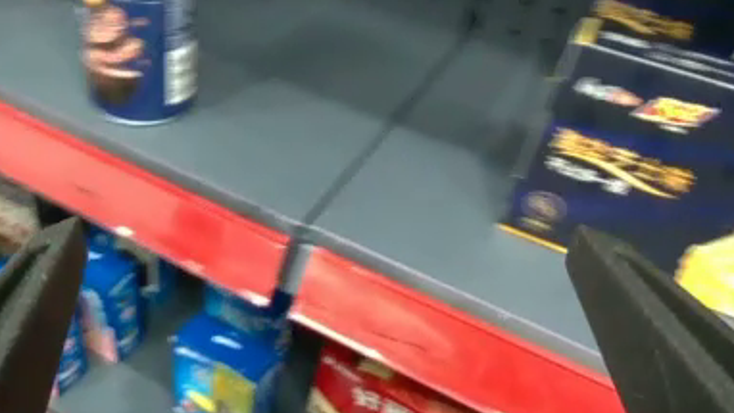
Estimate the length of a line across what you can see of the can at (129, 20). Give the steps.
Real span ≈ 5.7 cm
Opposite edges: (81, 20), (193, 20)
Span in pixels = 193 − 81 = 112 px
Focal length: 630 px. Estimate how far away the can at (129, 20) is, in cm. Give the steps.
Depth = focal length × real span / span in pixels = 630 × 5.7 / 112 = 32.1 cm
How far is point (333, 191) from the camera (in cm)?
33.3
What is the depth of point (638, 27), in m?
0.395
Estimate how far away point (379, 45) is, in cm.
45.8
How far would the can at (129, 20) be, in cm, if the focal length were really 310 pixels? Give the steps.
Depth = focal length × real span / span in pixels = 310 × 5.7 / 112 = 15.8 cm
